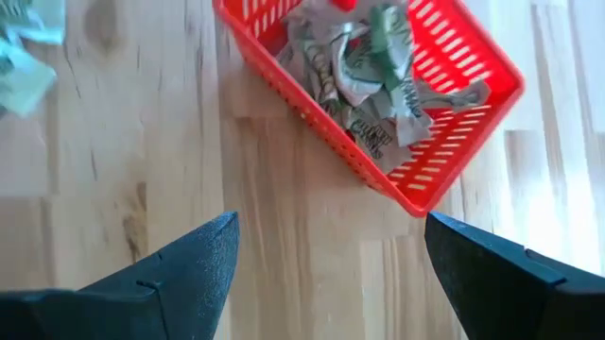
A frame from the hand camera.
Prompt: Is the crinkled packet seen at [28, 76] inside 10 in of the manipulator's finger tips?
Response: yes

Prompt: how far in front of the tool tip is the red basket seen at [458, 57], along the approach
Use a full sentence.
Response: The approach depth from the fingertips to the red basket seen at [458, 57] is about 4.5 in.

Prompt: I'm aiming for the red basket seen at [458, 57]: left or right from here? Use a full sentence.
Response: The side of the gripper that the red basket seen at [458, 57] is on is the right.

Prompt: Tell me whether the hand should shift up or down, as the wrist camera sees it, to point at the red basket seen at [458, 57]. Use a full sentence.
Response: To be aimed dead at the red basket seen at [458, 57], I should move in my camera view up.

